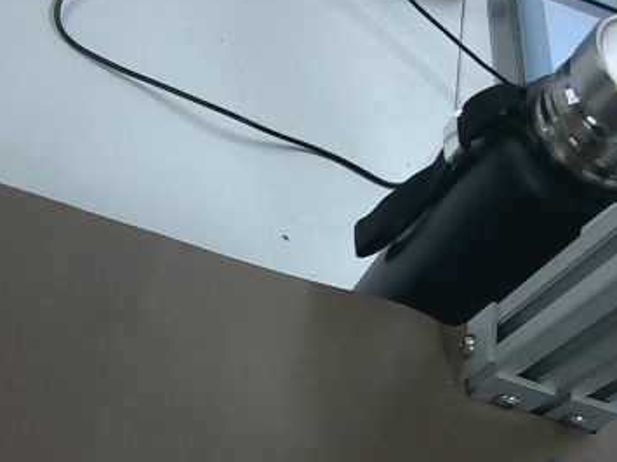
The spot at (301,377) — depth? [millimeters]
301 mm
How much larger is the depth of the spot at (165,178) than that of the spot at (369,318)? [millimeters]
136 mm
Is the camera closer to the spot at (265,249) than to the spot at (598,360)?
No
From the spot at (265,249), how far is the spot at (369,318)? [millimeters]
145 mm
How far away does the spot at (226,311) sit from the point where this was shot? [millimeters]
305 mm
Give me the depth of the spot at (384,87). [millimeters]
559 mm
